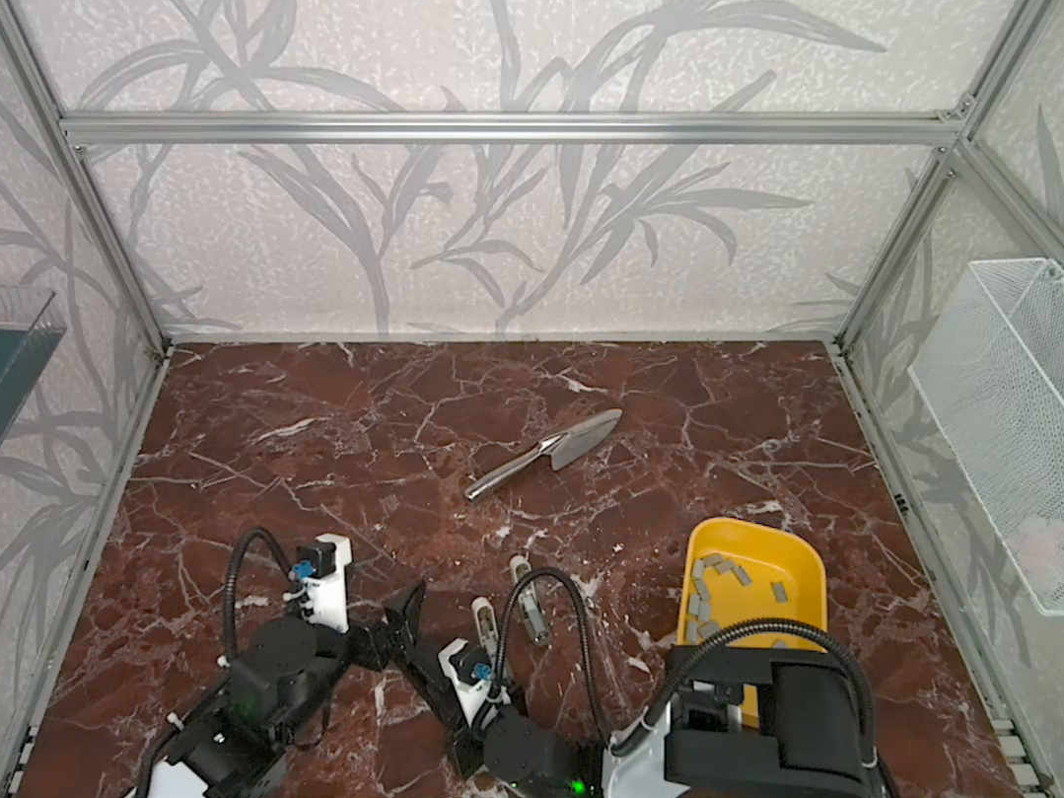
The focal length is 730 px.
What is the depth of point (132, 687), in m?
0.87
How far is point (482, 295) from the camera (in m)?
1.22
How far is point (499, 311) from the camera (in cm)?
124.4
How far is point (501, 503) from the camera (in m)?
1.03
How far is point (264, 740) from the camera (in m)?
0.63
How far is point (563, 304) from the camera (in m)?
1.23
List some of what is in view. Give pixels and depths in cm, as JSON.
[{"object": "silver metal trowel", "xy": [564, 446], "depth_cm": 108.1}]
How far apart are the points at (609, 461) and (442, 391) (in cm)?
28.9
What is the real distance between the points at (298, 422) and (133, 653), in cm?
39.3
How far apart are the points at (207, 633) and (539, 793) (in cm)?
46.9
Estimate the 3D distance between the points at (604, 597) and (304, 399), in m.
0.55
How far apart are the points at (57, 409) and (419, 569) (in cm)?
54.4
